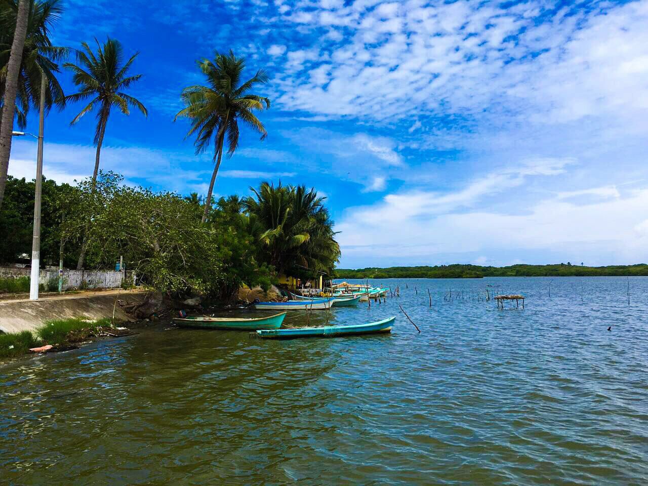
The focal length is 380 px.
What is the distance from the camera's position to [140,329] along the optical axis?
19.8 m

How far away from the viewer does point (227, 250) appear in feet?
83.5

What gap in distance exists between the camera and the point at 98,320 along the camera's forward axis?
60.3 ft

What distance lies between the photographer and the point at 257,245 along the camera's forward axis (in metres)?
34.8

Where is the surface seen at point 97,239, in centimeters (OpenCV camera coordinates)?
(-1233, -21, 2064)

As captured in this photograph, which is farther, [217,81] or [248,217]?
[248,217]

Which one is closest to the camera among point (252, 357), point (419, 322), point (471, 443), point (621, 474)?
point (621, 474)

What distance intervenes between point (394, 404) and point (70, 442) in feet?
21.8

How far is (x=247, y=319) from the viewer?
65.4 feet

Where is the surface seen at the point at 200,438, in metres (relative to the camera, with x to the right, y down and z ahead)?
(-2.31, 3.64, 7.07)

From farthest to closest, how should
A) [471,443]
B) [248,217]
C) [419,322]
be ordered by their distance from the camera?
[248,217]
[419,322]
[471,443]

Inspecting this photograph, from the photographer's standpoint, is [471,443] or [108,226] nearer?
[471,443]

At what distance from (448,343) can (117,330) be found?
1569cm

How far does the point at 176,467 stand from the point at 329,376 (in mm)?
6239

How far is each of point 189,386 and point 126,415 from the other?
7.46ft

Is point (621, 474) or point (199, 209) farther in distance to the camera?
point (199, 209)

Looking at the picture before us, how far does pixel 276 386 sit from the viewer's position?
416 inches

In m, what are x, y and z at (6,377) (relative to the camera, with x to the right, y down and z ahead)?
(-8.91, 3.78, 10.63)

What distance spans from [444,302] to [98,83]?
3988cm

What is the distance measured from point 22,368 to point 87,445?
23.2 ft

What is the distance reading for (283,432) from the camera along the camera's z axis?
24.4 ft

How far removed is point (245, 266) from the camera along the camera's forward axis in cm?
2894

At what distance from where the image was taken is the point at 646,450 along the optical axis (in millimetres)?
6625
